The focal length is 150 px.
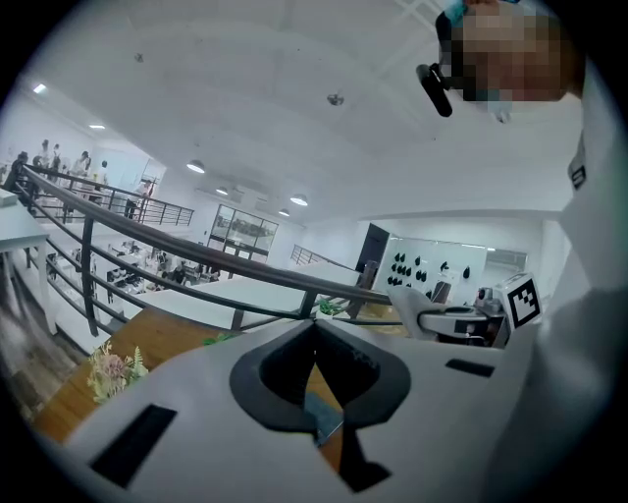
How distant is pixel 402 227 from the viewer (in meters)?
3.860

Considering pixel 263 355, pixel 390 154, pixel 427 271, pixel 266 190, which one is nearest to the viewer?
pixel 263 355

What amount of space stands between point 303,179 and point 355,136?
2.051m

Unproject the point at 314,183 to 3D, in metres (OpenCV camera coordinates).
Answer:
(0.052, -1.986, 4.241)

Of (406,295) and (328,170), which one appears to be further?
(328,170)

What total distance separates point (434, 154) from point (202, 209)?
274.40 inches

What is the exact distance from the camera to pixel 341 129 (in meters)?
2.393

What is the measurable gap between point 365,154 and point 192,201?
6015 mm

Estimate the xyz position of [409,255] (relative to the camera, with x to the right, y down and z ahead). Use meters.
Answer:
(2.805, 0.192, 3.860)

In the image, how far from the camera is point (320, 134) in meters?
2.626

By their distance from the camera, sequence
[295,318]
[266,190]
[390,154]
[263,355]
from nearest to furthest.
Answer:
[263,355]
[295,318]
[390,154]
[266,190]

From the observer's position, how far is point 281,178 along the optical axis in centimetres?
433.9

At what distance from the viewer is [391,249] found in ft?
14.295

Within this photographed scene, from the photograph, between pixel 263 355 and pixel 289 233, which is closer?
pixel 263 355

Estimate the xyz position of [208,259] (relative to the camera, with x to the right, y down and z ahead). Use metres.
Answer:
(-0.442, 0.045, 0.556)

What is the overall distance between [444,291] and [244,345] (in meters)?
2.084

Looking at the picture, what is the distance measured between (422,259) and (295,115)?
4.505m

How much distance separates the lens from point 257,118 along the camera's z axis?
235.4cm

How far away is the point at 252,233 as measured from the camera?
571.4 centimetres

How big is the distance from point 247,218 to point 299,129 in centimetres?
405.1

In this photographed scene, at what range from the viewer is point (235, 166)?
3999 mm

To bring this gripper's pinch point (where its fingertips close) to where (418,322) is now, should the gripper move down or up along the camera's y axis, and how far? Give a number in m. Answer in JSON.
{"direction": "down", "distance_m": 0.062}

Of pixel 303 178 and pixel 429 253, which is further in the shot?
pixel 303 178

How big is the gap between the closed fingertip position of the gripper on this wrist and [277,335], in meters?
0.042

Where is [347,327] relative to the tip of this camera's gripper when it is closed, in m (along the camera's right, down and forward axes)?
(0.015, -0.001, -0.019)

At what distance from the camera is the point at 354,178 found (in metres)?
3.652

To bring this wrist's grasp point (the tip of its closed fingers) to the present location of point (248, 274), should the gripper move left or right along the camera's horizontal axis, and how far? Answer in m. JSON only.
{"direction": "left", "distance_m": 0.294}
